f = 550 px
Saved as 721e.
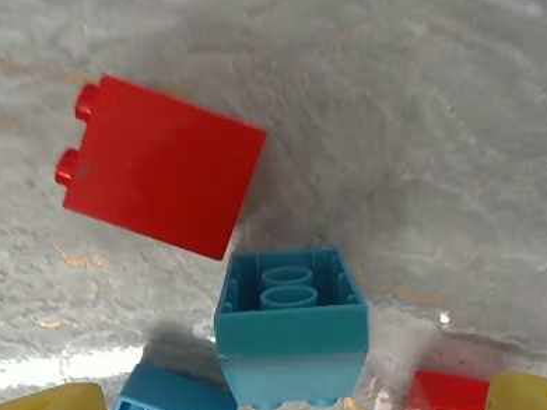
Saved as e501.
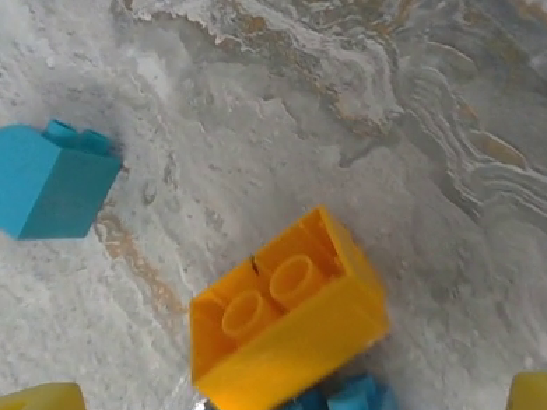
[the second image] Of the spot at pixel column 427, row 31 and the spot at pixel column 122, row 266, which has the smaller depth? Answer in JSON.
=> {"value": "spot at pixel column 427, row 31"}
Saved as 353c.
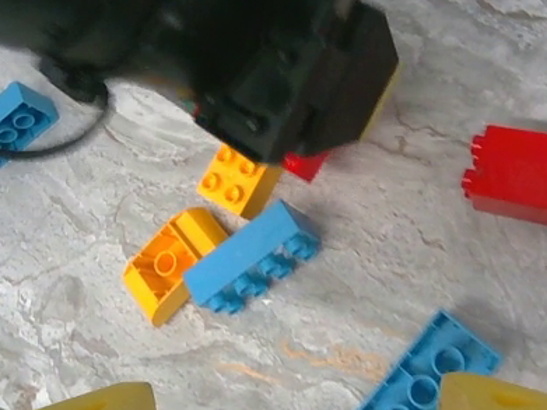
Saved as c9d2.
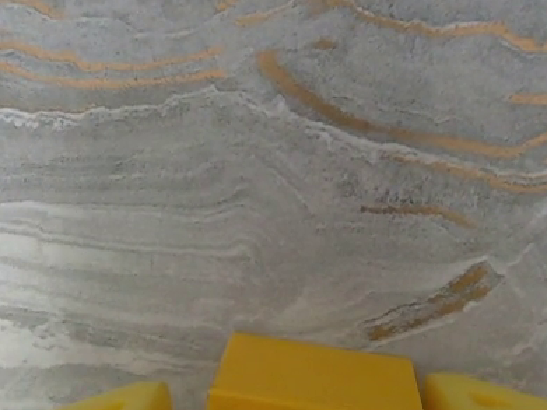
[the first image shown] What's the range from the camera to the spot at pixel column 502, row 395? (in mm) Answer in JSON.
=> {"value_mm": 86}
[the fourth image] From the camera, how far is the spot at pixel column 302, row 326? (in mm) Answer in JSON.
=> {"value_mm": 95}
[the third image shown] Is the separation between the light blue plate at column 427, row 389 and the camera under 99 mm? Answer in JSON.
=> {"value": false}
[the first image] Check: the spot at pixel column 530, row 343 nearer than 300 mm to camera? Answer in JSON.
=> {"value": true}
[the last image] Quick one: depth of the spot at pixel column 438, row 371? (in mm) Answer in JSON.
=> {"value_mm": 94}
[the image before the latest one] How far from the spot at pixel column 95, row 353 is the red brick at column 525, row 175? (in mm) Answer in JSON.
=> {"value_mm": 249}
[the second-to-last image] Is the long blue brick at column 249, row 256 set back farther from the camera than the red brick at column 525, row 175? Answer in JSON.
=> {"value": true}
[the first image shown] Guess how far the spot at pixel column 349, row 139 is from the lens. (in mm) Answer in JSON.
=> {"value_mm": 152}
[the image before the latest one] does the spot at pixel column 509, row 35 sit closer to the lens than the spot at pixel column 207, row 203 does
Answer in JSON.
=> {"value": true}
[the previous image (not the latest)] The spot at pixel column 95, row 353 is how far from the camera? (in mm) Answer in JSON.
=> {"value_mm": 321}
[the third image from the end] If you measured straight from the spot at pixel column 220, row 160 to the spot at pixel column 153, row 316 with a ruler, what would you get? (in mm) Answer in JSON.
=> {"value_mm": 54}
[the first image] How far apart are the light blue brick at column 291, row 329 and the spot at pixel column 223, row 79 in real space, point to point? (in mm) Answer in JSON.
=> {"value_mm": 73}
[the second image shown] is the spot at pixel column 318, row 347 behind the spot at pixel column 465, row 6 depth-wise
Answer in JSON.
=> {"value": false}
